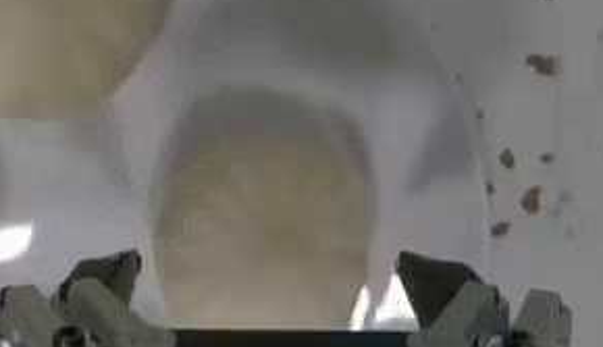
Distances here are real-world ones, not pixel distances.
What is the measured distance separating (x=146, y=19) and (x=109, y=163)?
0.055m

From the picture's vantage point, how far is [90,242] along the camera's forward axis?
0.827 ft

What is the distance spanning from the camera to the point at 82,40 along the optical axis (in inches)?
9.38

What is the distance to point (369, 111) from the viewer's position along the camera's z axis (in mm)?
264

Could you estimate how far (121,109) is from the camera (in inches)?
9.73

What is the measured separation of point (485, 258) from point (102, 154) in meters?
0.153

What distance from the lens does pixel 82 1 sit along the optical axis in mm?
235

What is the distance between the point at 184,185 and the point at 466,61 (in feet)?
0.404

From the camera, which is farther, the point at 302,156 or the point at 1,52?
the point at 302,156

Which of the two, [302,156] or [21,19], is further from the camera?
[302,156]

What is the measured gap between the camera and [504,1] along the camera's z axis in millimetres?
278

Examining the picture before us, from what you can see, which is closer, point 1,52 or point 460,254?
point 1,52

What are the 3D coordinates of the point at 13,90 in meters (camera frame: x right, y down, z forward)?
(-0.104, -0.030, 0.236)

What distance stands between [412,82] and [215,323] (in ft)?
0.388

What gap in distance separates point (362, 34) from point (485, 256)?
0.328 ft

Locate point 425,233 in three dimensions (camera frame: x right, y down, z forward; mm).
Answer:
(47, 23, 275)

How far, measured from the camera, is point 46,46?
0.236 metres

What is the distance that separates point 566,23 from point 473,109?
0.053 m

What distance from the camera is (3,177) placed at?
0.241m

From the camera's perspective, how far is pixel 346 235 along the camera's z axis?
0.894ft

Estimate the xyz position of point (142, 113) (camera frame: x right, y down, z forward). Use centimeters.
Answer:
(-6.0, -2.3, 24.9)
